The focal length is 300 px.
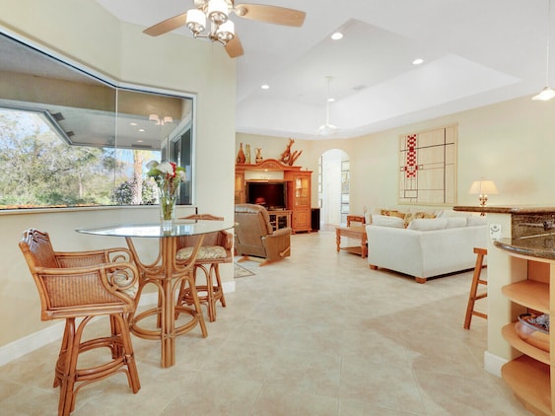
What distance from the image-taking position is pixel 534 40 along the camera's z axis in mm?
3300

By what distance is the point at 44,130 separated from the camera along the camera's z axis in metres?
2.47

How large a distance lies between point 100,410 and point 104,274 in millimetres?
734

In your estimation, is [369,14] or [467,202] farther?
[467,202]

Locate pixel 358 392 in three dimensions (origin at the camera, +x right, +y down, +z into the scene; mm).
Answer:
(467, 1073, 1752)

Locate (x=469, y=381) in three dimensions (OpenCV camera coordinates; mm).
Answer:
(1185, 1069, 1886)

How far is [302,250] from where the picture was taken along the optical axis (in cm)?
617

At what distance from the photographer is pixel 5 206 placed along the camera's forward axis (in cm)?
215

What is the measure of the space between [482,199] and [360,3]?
4299mm

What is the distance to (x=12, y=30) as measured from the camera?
6.78 feet

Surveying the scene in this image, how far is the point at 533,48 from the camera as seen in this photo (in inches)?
137

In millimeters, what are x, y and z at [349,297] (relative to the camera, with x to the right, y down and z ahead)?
(814, 1013, 3423)

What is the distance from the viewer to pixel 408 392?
1.76 meters

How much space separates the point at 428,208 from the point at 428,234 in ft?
10.2

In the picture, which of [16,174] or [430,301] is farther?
[430,301]

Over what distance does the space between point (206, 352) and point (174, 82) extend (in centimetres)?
273

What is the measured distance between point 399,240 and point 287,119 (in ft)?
15.7

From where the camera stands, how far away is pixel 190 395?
1693 mm

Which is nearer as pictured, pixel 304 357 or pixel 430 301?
pixel 304 357

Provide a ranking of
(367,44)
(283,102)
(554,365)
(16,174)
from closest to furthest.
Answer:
1. (554,365)
2. (16,174)
3. (367,44)
4. (283,102)

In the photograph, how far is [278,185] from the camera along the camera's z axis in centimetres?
850

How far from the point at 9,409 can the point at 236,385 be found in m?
1.20

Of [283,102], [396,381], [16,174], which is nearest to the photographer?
[396,381]
